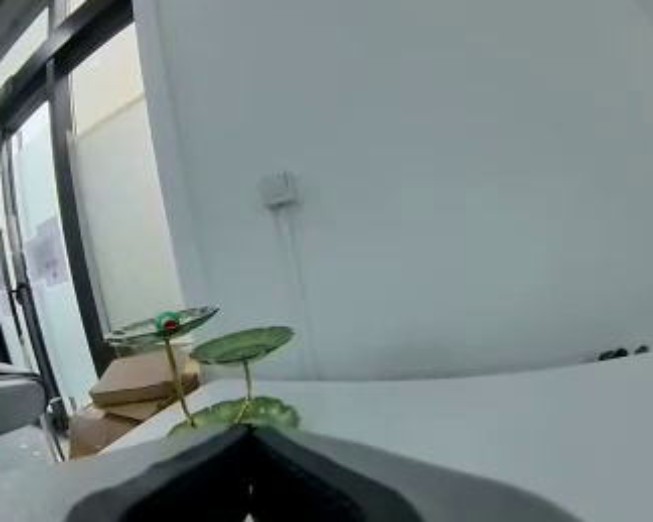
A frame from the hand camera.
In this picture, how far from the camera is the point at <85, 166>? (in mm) Somewhere near 1295 millimetres.
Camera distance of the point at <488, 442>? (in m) The point at <488, 442> sits about 0.415 metres away.
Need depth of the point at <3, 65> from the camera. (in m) It's roughly 1.402 metres from the lens.
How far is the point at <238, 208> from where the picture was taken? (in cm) Approximately 81.0 centimetres.
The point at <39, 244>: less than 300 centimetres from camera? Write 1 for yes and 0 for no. 1
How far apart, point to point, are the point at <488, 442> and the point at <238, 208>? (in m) Approximately 0.755 metres.
